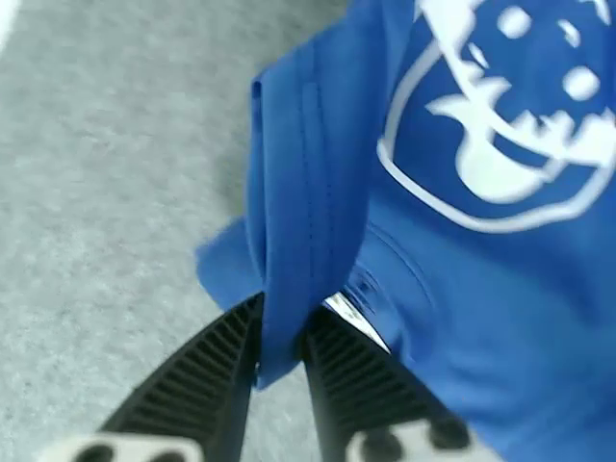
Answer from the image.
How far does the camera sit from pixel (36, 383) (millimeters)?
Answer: around 314mm
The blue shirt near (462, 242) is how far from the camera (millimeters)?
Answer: around 207mm
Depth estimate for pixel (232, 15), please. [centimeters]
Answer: around 24.0cm
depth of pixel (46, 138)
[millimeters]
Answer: around 283mm
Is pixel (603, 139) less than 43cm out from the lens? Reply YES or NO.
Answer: YES
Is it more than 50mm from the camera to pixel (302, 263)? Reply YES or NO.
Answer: YES
